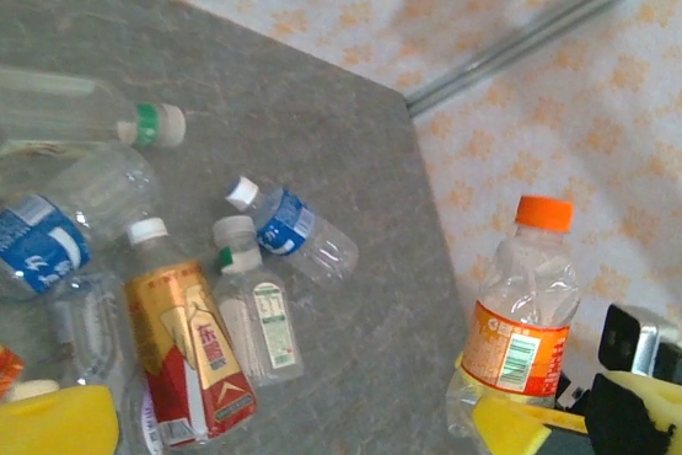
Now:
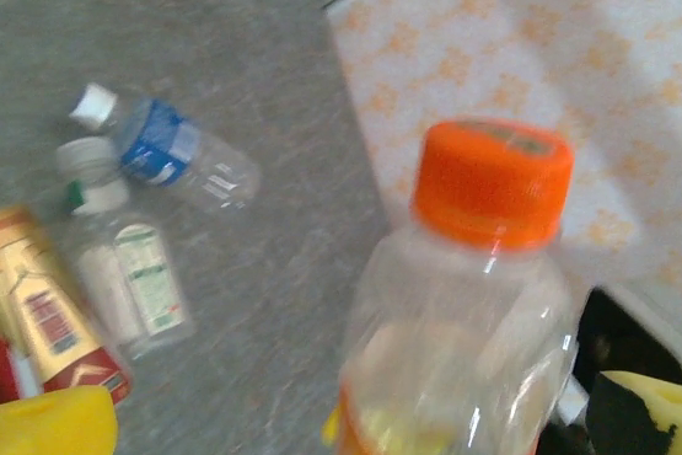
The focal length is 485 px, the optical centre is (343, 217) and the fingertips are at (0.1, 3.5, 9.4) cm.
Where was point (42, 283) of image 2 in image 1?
[207, 317]
